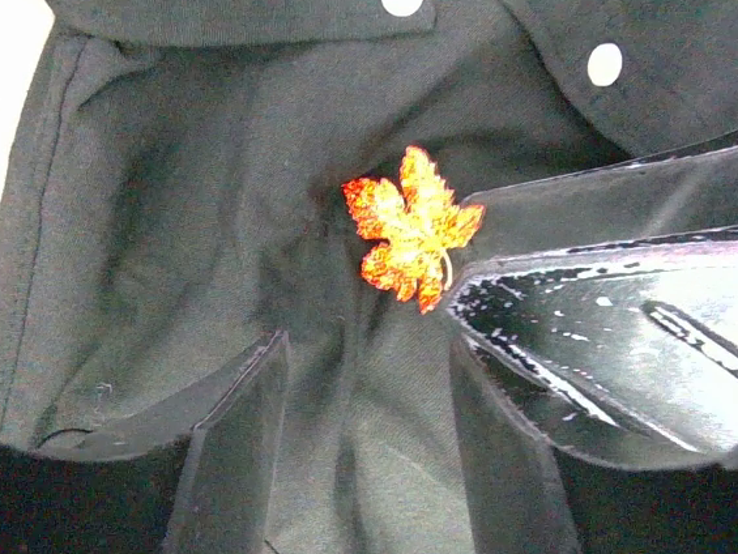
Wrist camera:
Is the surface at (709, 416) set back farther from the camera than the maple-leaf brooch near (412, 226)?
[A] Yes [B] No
B
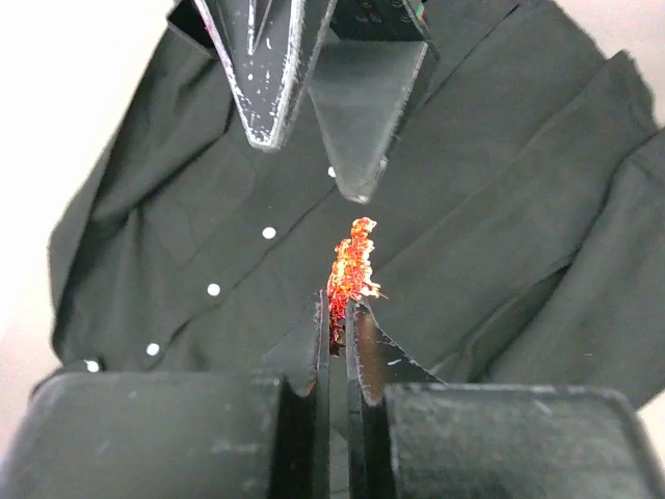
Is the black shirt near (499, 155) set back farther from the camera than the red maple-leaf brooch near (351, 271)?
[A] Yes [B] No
A
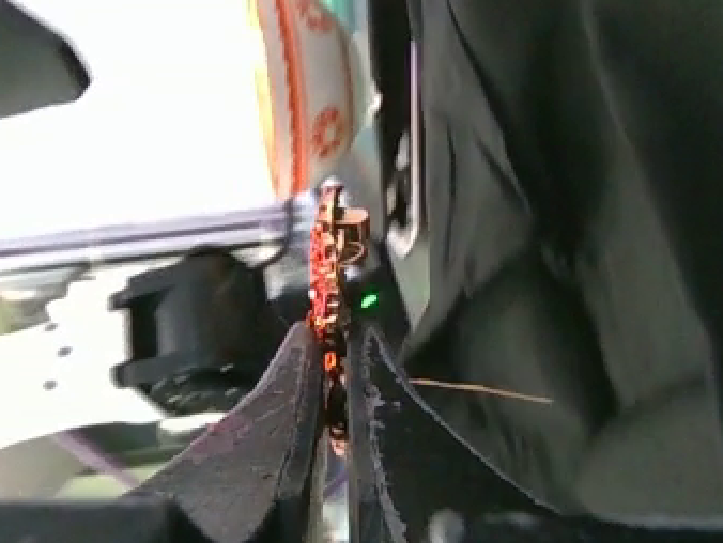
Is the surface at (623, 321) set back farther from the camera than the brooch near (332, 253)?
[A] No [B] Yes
B
